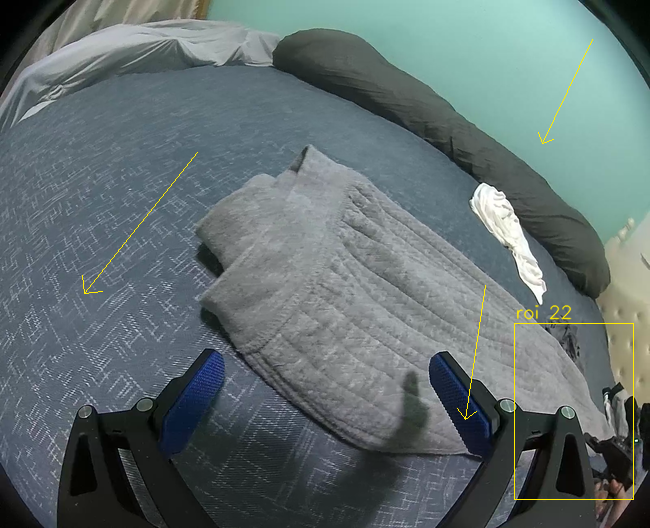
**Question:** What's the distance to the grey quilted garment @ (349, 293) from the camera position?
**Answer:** ~139 millimeters

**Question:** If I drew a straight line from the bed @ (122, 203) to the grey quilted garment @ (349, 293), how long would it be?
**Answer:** ~191 millimeters

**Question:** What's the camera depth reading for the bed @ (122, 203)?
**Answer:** ~148 millimeters

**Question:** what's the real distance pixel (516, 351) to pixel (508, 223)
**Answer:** ~525 millimeters

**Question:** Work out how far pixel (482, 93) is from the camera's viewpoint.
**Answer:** ~682 millimeters

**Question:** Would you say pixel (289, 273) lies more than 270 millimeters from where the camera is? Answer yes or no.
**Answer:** no

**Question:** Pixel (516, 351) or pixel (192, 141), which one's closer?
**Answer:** pixel (516, 351)

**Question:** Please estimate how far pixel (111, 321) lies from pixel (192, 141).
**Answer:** ~228 millimeters

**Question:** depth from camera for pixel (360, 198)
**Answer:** ~184 millimeters

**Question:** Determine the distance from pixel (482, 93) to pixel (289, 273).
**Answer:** ~1159 millimeters

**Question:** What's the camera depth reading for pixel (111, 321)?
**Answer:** ~104 millimeters

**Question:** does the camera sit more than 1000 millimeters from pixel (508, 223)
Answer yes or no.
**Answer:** no

